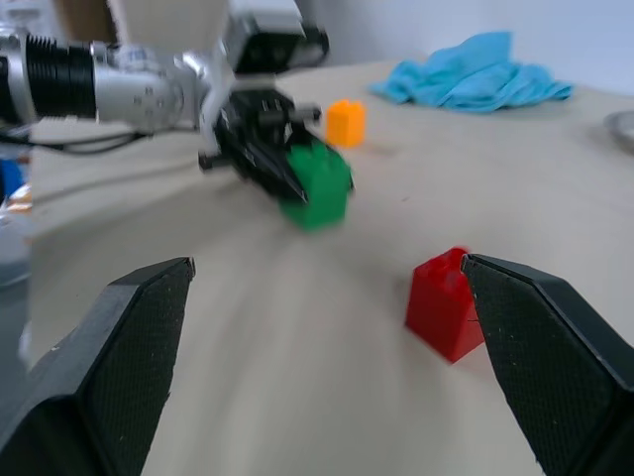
If I'm looking through this camera, how far away is point 232,231 in centimetres?
28 cm

How far does the camera sit from point 314,335 in centimetres?
20 cm

Estimate how far point 196,409 lies from point 232,231 in the physical scene. (in centimetres)
14 cm

Tell me how far into the scene point 318,40 sits, measured from the camera. (in centimetres)
29 cm

Depth comparison between point 247,282 and point 236,383: which is farther?
Point 247,282

